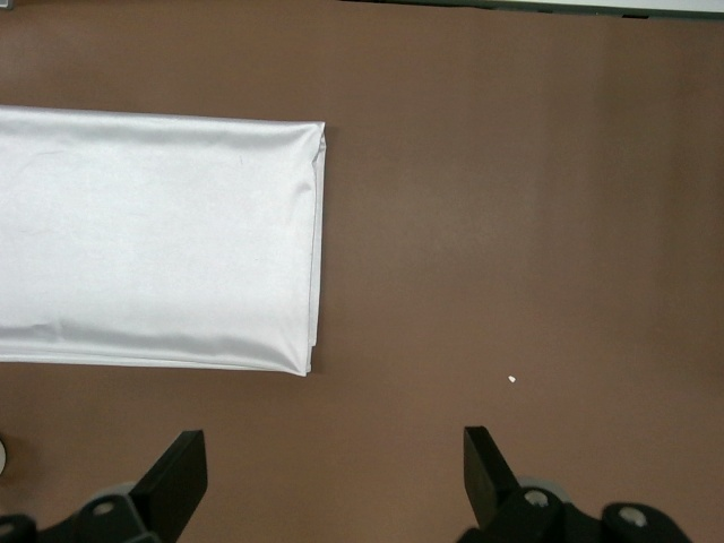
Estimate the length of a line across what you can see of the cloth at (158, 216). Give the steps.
Real size ≈ 34.6 cm
Opposite edges: (152, 366), (163, 115)
Apparent size = √((163 - 152)² + (366 - 115)²) = 251 px
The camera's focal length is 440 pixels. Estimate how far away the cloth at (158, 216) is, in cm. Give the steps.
Distance = focal length · real size / apparent size = 440 · 34.6 / 251 = 60.7 cm
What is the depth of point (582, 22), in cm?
60.7
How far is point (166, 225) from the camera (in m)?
0.60
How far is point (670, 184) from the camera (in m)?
0.61
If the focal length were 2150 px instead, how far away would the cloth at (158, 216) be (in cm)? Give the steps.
Distance = focal length · real size / apparent size = 2150 · 34.6 / 251 = 296.4 cm
